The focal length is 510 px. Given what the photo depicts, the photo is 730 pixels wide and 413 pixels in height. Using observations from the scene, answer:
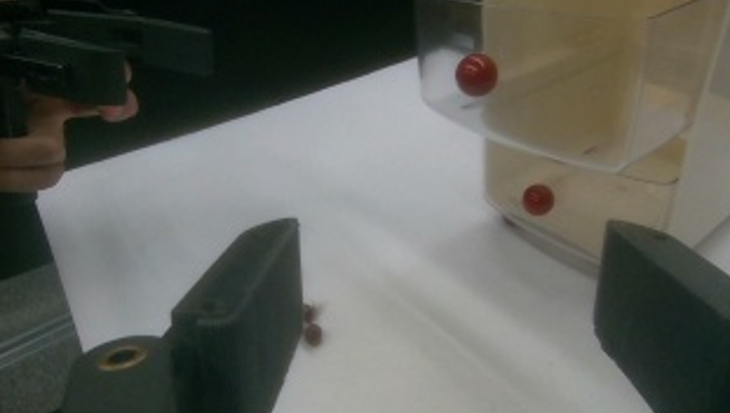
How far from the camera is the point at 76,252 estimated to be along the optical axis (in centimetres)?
38.8

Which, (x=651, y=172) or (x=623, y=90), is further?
(x=651, y=172)

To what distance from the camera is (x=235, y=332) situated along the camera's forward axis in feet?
0.222

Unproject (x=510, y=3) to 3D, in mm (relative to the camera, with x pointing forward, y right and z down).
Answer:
(283, 82, -114)

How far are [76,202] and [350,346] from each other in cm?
30.3

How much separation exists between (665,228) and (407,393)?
15.0 cm

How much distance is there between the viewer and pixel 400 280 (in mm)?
318

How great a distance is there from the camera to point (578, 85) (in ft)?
0.602

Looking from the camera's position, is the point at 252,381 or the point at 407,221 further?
the point at 407,221

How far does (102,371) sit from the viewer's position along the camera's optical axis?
6.4 centimetres

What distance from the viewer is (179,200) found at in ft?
1.420

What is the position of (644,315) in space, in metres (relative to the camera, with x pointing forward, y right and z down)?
(0.081, 0.046, 0.018)

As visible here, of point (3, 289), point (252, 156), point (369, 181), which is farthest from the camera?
point (3, 289)

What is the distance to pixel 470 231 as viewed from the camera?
349mm

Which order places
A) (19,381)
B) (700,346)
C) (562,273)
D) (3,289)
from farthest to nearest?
(3,289), (19,381), (562,273), (700,346)

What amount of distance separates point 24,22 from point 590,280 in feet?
1.096

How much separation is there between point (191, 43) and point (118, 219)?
193mm

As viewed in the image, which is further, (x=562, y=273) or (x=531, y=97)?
(x=562, y=273)

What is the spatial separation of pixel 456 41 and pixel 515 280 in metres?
0.152

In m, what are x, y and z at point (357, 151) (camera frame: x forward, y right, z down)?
(0.469, -0.005, -0.050)

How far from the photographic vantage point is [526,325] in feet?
0.896

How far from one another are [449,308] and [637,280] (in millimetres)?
214

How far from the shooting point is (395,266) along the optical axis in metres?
0.329
